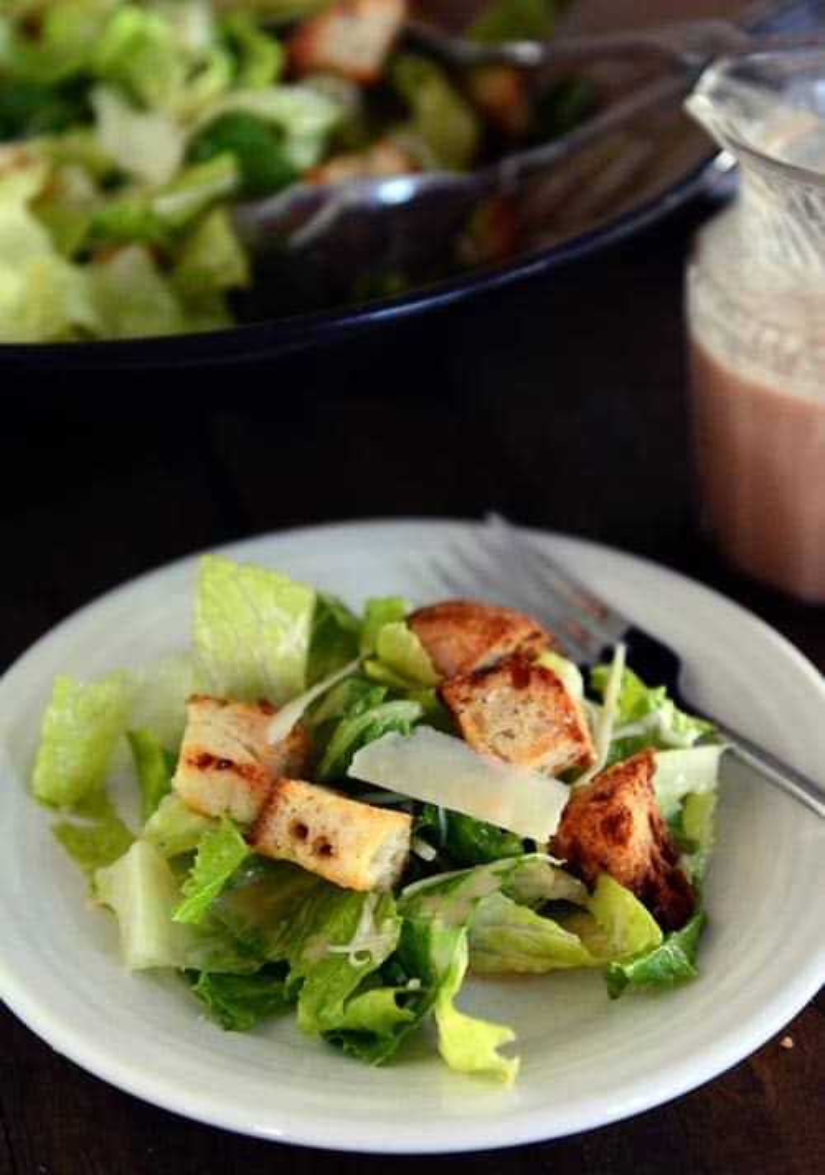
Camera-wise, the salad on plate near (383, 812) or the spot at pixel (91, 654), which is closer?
salad on plate near (383, 812)

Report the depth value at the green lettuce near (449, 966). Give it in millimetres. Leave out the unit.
556

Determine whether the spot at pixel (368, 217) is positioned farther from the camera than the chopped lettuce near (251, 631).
yes

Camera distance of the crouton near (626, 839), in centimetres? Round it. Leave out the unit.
58

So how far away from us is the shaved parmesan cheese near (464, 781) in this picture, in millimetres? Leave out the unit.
586

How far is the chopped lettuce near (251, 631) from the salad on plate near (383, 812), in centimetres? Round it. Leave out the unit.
9

